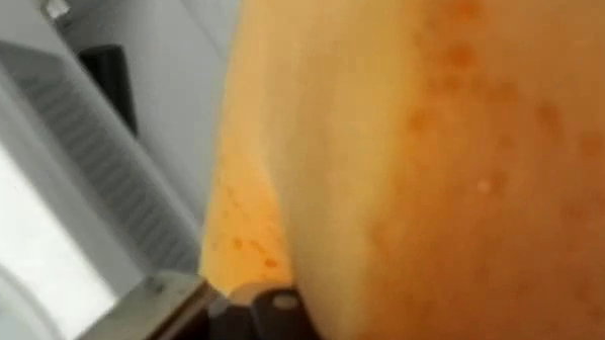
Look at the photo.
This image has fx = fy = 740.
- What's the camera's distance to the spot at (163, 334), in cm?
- I'd estimate 11.6 cm.
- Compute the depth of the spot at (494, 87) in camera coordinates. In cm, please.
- About 9.2 cm.
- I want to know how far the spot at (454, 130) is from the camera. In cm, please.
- It's roughly 9.1 cm from the lens.
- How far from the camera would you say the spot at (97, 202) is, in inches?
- 10.5 in.
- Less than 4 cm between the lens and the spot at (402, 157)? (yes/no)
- No
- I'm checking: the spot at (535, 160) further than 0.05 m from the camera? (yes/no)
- Yes
